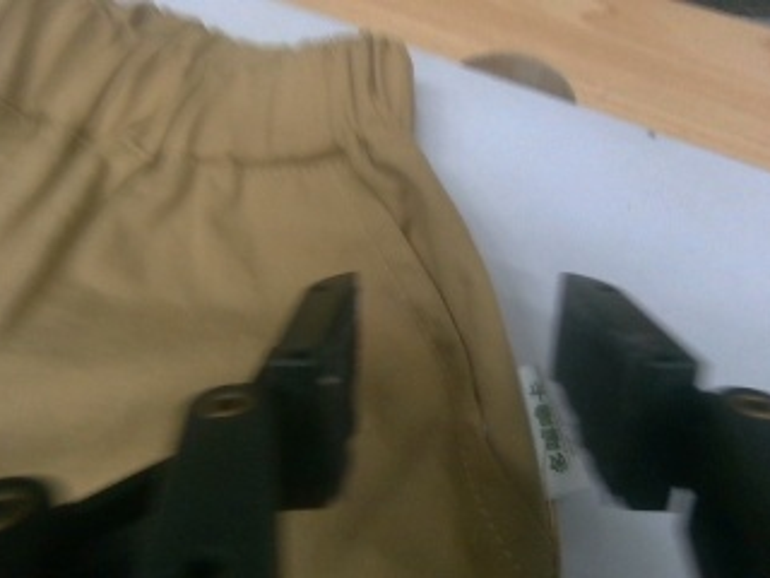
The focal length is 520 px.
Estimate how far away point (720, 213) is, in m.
0.146
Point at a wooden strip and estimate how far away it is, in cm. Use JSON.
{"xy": [730, 85], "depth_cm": 19.6}
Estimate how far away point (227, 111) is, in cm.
15.3
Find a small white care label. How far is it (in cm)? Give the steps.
Location: (549, 415)
Edge pixels: (538, 372), (569, 491)
Apparent size = sqrt((569 - 538)^2 + (491 - 372)^2) = 123 px
Physical size: about 2.2 cm
Depth = focal length * physical size / apparent size = 520 * 2.2 / 123 = 9.3 cm
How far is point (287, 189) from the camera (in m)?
0.136
